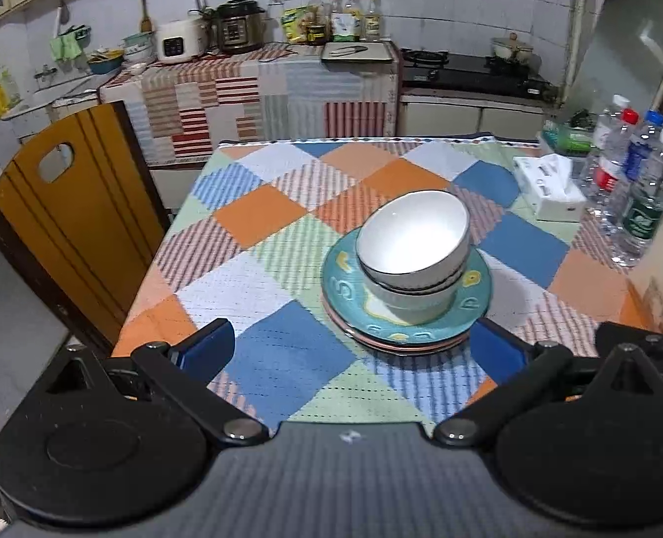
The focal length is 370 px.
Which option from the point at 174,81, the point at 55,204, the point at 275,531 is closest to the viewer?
the point at 275,531

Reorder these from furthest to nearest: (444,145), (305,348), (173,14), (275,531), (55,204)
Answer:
(173,14), (444,145), (55,204), (305,348), (275,531)

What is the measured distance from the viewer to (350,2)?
138.0 cm

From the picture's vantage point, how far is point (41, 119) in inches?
53.65

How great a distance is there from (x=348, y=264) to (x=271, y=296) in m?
0.105

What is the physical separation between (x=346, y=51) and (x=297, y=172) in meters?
0.921

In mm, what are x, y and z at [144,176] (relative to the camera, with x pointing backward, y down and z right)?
(-705, -192, -407)

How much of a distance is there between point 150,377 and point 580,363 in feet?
0.372

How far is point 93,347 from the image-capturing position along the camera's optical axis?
556mm

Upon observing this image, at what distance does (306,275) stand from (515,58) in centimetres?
149.6

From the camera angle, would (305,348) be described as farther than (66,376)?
Yes

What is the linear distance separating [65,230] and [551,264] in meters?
0.790

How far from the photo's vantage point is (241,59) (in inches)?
52.19

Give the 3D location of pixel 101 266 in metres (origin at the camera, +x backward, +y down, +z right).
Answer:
(-0.614, 0.004, -0.445)

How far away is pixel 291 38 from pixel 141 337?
1581mm

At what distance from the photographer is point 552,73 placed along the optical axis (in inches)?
51.69

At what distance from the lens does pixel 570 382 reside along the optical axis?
0.082 metres

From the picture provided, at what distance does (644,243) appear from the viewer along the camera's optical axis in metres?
0.398

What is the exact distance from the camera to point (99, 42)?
4.758 feet

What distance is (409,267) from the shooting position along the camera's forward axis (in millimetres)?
351

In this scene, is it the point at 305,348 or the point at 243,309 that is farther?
the point at 243,309

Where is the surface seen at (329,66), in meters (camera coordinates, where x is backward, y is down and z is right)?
(-1.251, -0.764, -0.014)

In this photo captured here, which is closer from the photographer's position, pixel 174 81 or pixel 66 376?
pixel 66 376
